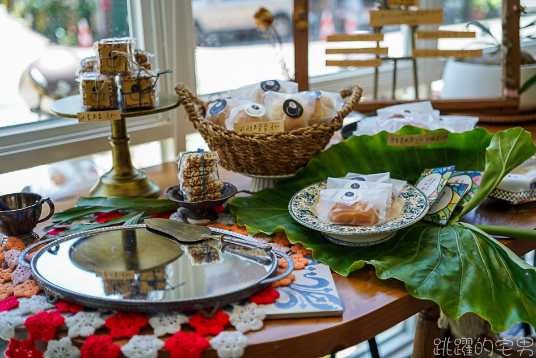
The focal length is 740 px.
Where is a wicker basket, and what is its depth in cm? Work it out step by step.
Location: (265, 145)
Endpoints: (195, 128), (328, 140)
Size in the image = sqrt((328 - 195)^2 + (140 - 128)^2) = 134 px
Actual size: about 24.5 cm
Depth = focal length * actual size / size in the image = 740 * 24.5 / 134 = 135.3 cm
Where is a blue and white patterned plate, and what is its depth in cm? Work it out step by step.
Location: (396, 223)
Endpoints: (288, 211), (426, 212)
Size in the image = sqrt((426 - 288)^2 + (212 - 211)^2) = 138 px
Actual size: about 22.7 cm
Depth = focal length * actual size / size in the image = 740 * 22.7 / 138 = 121.7 cm
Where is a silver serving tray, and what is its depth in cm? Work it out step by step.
Location: (150, 270)
Endpoints: (19, 261), (288, 272)
Size in the image = sqrt((288 - 19)^2 + (272 - 261)^2) = 269 px
Actual size: about 39.7 cm
Depth = focal length * actual size / size in the image = 740 * 39.7 / 269 = 109.2 cm
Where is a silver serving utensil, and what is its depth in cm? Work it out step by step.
Location: (198, 233)
Endpoints: (145, 222), (271, 248)
Size in the image = sqrt((271 - 145)^2 + (248 - 222)^2) = 129 px
Actual size: about 20.7 cm
Depth = focal length * actual size / size in the image = 740 * 20.7 / 129 = 118.7 cm
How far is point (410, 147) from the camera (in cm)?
141.8
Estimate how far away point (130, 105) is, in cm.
137.3
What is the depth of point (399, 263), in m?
1.14
